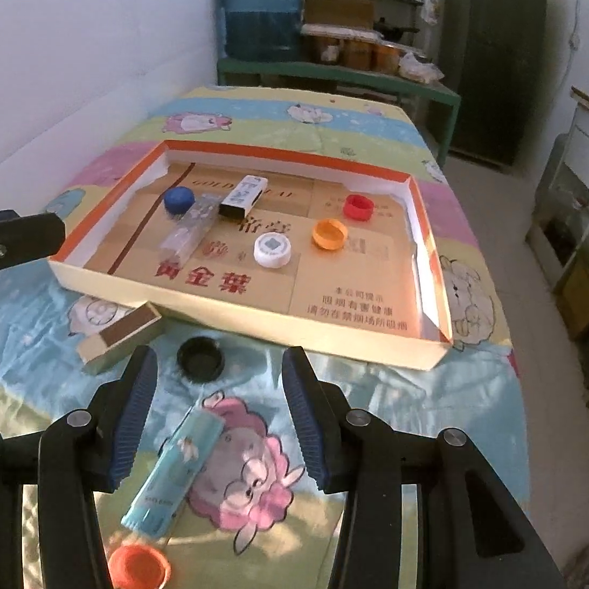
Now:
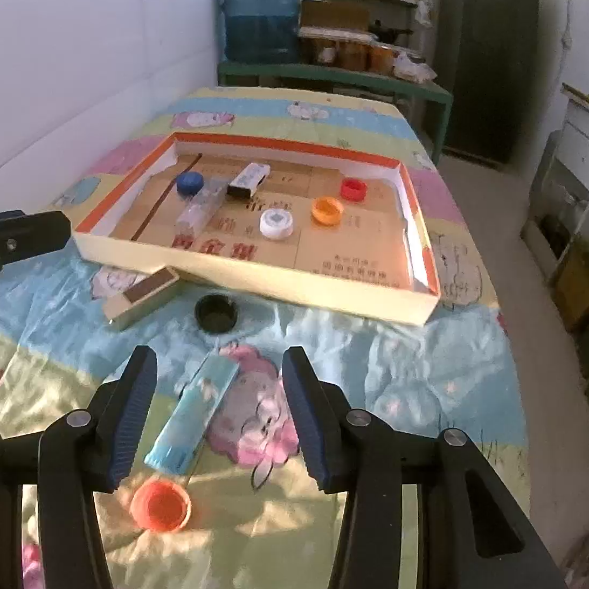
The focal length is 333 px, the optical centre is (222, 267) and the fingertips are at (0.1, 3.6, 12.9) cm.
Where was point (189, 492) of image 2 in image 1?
[167, 556]
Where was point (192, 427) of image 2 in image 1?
[171, 490]
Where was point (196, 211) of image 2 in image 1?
[184, 235]
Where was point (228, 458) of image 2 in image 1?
[209, 522]
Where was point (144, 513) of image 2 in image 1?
[121, 573]
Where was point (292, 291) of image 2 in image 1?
[287, 332]
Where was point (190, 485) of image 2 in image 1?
[168, 548]
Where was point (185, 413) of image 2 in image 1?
[163, 475]
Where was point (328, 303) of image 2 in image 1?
[327, 346]
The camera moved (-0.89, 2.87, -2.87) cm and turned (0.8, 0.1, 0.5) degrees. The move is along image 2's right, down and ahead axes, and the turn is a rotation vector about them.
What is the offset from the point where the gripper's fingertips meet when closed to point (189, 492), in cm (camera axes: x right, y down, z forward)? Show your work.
Match in image 1: (167, 556)
Lens distortion: too large to triangulate
Depth by eye: about 14.9 cm
Right of the camera: about -1.8 cm
Down from the camera: about 12.1 cm
From the fingertips = (right, down, depth) - fingertips = (-1.8, 12.1, 14.9) - (0.1, 3.6, 12.9) = (-1.9, 8.5, 2.0) cm
If I closed now, would that point be between the fingertips? no
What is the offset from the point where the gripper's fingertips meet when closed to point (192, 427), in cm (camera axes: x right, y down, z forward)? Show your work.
Match in image 1: (171, 490)
Lens distortion: too large to triangulate
Depth by eye: about 17.0 cm
Right of the camera: about -1.6 cm
Down from the camera: about 8.9 cm
From the fingertips = (right, down, depth) - fingertips = (-1.6, 8.9, 17.0) - (0.1, 3.6, 12.9) = (-1.7, 5.3, 4.1) cm
If I closed now, would that point be between the fingertips? no
